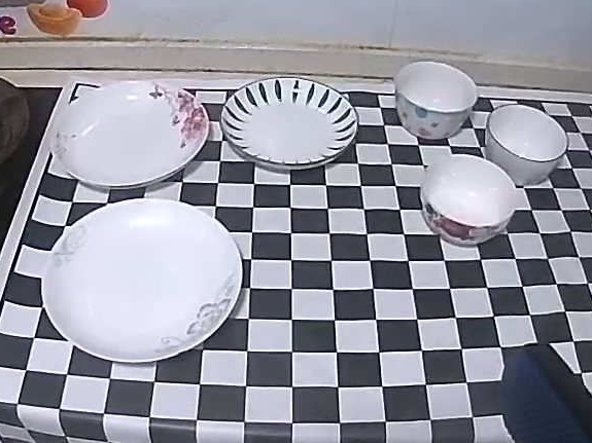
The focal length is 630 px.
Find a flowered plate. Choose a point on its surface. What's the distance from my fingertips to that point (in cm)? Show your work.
Where the fingertips would meet: pixel (237, 323), depth ≈ 13.1 cm
Flowered plate: pixel (131, 133), depth ≈ 83.7 cm
Ahead = object depth - fingertip depth = 83.7 - 13.1 = 70.6 cm
Right of the fingertips ≈ -14.4 cm
Down from the fingertips ≈ -7.0 cm
Total distance = sqrt(ahead^2 + right^2 + down^2) = sqrt(70.6^2 + (-14.4)^2 + (-7.0)^2) = 72.4 cm
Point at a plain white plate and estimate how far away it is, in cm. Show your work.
Position in the image: (140, 279)
Edge pixels: (41, 281), (242, 281)
Span in the image = 242 - 41 = 201 px
Real span ≈ 21.1 cm
Depth = focal length * real span / span in the image = 630 * 21.1 / 201 = 66.1 cm
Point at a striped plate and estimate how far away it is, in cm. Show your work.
Position in the image: (287, 122)
Edge pixels: (221, 125), (357, 125)
Span in the image = 357 - 221 = 136 px
Real span ≈ 18.1 cm
Depth = focal length * real span / span in the image = 630 * 18.1 / 136 = 83.8 cm
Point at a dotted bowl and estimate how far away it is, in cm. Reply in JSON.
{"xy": [433, 101], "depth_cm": 80.9}
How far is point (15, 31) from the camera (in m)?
0.930
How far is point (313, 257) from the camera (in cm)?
68.2
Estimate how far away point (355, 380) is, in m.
0.569
